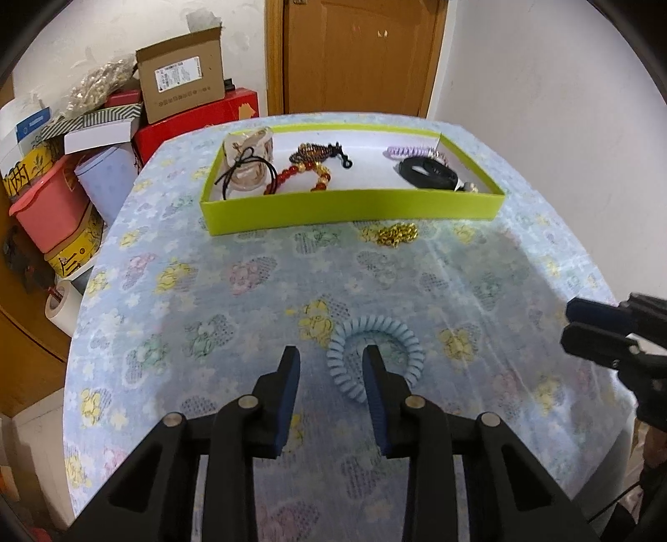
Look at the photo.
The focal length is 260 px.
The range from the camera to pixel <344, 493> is 95 mm.
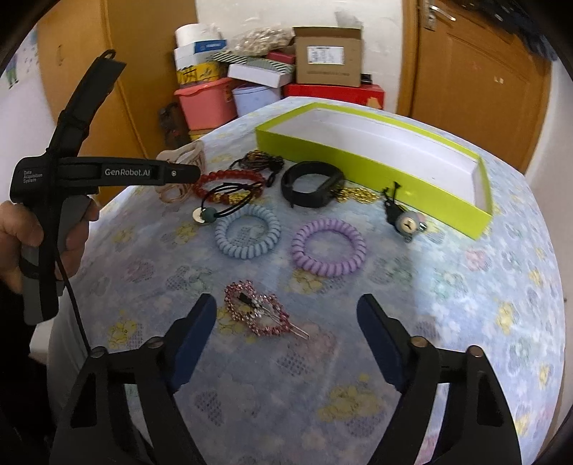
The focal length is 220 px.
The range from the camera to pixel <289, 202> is 193 mm.
